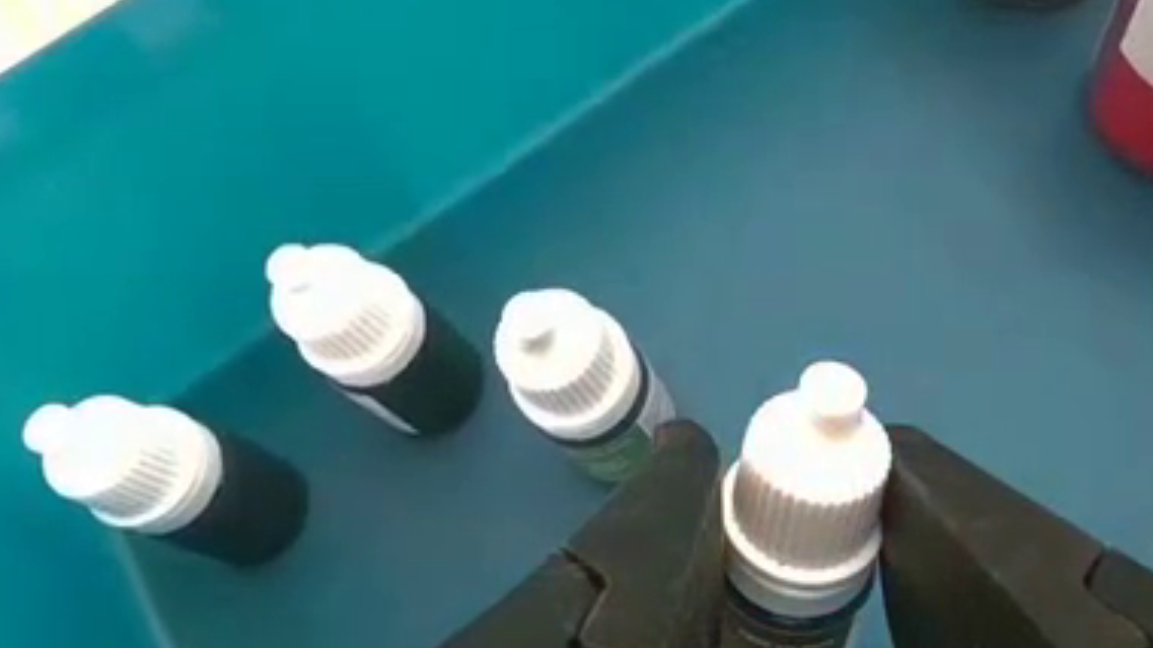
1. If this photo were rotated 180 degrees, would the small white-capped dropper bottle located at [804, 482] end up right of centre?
No
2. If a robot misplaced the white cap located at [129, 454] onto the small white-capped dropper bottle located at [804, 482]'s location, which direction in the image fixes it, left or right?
Left
